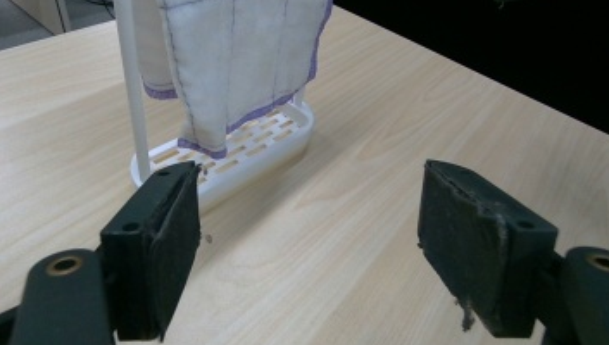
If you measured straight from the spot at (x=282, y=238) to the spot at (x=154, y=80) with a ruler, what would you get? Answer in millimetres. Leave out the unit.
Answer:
138
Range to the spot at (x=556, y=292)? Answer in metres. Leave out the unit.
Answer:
0.07
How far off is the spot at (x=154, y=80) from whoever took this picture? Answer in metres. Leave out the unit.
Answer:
0.22
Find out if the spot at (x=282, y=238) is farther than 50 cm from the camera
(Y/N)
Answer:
N.
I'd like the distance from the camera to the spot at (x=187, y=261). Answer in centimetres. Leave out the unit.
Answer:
8
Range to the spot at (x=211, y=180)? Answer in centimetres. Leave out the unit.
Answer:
26
